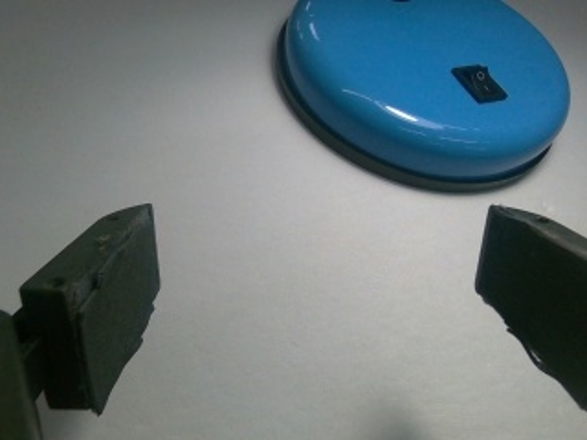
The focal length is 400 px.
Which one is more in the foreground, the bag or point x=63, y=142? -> not in the image
